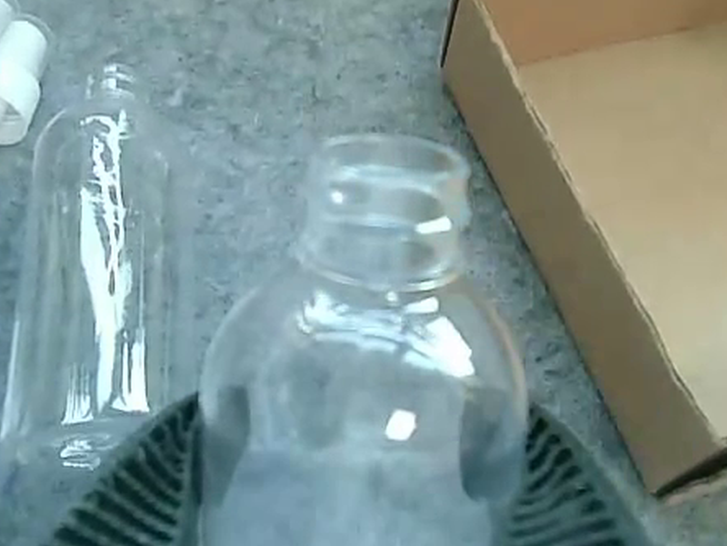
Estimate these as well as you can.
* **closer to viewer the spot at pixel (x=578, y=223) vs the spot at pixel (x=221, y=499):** spot at pixel (x=221, y=499)
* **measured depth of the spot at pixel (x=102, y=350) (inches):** 7.6
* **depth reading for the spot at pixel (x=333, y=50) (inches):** 10.0
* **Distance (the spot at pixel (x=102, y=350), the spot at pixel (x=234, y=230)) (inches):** 2.0
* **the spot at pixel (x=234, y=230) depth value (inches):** 8.5
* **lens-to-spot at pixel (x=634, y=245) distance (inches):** 8.5
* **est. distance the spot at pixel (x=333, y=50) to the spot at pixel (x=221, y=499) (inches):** 7.2
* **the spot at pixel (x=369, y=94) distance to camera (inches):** 9.6
